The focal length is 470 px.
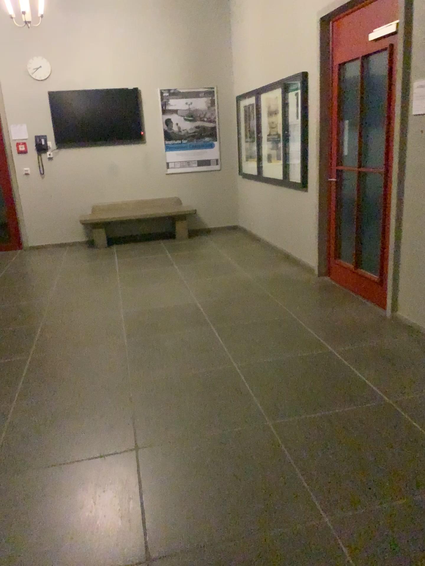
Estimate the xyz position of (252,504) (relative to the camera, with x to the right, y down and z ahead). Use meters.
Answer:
(0.17, 0.93, 1.92)

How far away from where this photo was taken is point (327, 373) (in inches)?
114

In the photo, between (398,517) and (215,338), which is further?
(215,338)

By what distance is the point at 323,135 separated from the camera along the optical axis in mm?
4484

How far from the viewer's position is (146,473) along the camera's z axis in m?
2.15

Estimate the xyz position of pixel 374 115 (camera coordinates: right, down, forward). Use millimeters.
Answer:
(1261, -1257, 3666)

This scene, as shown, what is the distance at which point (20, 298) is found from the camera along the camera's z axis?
15.7ft

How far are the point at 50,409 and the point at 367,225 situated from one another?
2.82 meters

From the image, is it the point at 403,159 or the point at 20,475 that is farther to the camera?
the point at 403,159

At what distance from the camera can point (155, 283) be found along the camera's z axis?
16.2ft

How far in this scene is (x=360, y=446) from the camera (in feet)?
7.27

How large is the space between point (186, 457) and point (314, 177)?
3.32 m

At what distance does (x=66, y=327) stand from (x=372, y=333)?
7.97ft

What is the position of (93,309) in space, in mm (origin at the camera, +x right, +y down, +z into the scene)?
(-1085, 300, 4324)

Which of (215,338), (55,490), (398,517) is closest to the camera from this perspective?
(398,517)

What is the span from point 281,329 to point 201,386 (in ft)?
3.24

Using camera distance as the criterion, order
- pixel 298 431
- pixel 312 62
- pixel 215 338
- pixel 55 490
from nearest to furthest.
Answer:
pixel 55 490
pixel 298 431
pixel 215 338
pixel 312 62

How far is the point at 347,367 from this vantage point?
9.74 feet

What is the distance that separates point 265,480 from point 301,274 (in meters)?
3.09

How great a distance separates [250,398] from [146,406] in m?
0.59

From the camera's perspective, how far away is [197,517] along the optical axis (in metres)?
1.87

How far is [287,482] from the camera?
2.03 m

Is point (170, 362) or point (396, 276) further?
point (396, 276)
